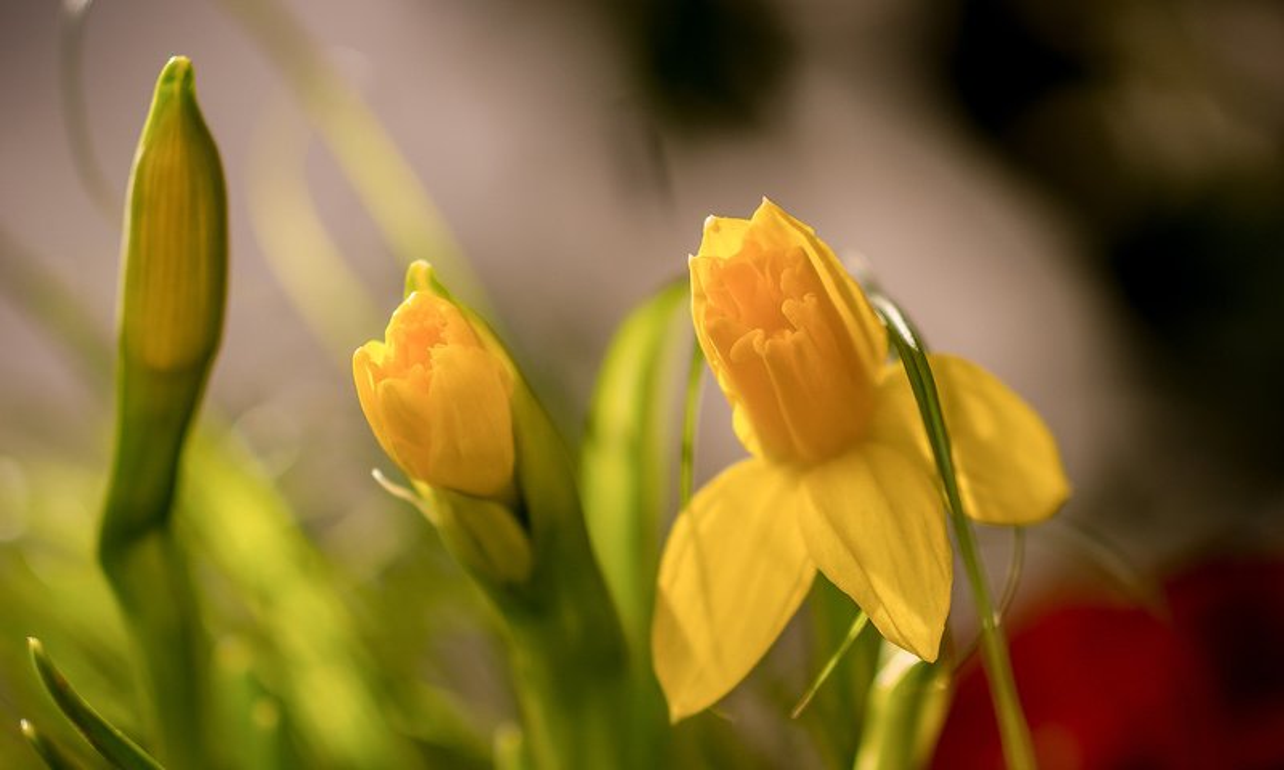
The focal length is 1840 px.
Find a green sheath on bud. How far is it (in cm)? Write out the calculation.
Position in the image: (164, 302)
Edges: (140, 528), (188, 61)
Span in the image = √((188 - 140)² + (528 - 61)²) = 469 px
Real span ≈ 4.4 cm
Depth = focal length × real span / span in the image = 1840 × 4.4 / 469 = 17.3 cm
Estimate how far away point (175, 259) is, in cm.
16.9
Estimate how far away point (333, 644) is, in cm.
25.7
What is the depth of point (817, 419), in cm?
16.0
